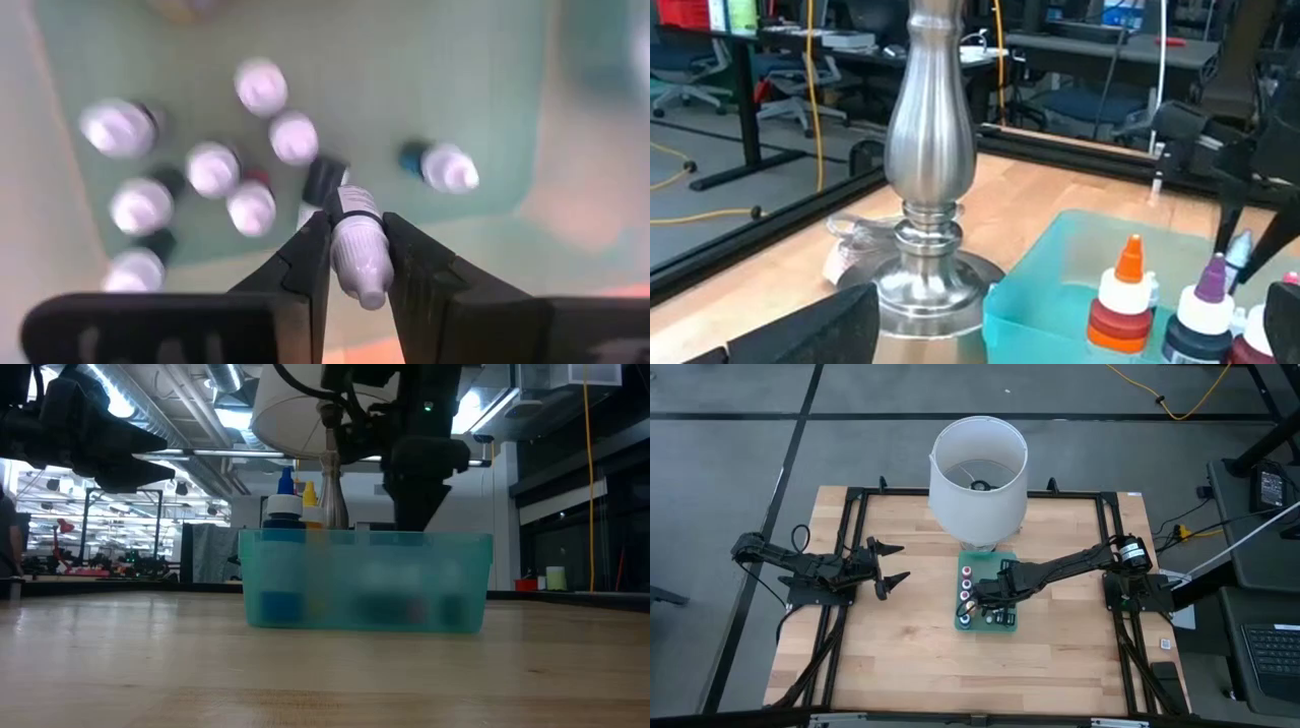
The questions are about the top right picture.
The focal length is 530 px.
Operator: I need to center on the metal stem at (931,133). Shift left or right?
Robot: left
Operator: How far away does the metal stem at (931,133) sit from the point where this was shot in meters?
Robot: 0.317m
